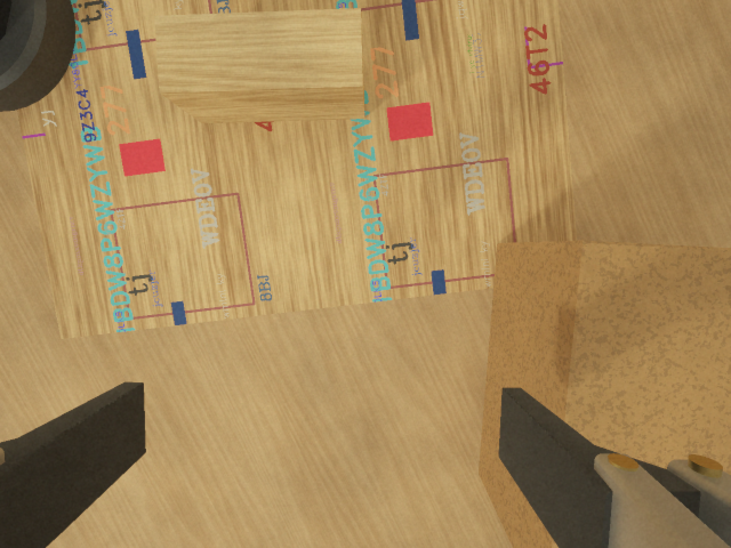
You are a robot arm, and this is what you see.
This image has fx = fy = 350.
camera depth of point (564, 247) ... 12.4 cm
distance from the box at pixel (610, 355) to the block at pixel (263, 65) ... 17.7 cm
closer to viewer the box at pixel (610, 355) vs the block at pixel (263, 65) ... The box
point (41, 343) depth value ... 20.3 cm
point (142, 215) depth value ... 19.6 cm
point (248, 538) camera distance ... 21.0 cm
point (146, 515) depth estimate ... 21.0 cm
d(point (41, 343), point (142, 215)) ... 9.8 cm
